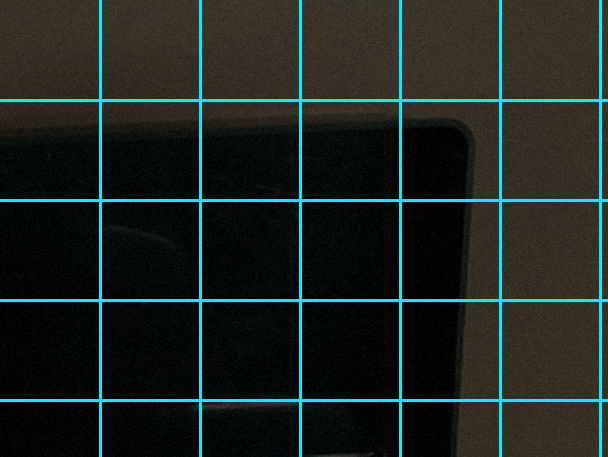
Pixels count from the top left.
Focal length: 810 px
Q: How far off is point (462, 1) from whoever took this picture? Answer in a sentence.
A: The distance from the camera to point (462, 1) is 47.1 cm.
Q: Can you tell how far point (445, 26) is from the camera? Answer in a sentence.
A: Seen from the camera, point (445, 26) lies at a depth of 47.3 cm.
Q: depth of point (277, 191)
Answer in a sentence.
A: The image puts point (277, 191) at a depth of 46.1 cm.
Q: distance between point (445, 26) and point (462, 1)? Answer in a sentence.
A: The distance of point (445, 26) from point (462, 1) is about 1.6 cm.
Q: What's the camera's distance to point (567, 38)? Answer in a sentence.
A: The depth of point (567, 38) is 48.6 cm.
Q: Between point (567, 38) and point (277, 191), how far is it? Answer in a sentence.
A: Point (277, 191) and point (567, 38) sit about 18.6 cm from each other.
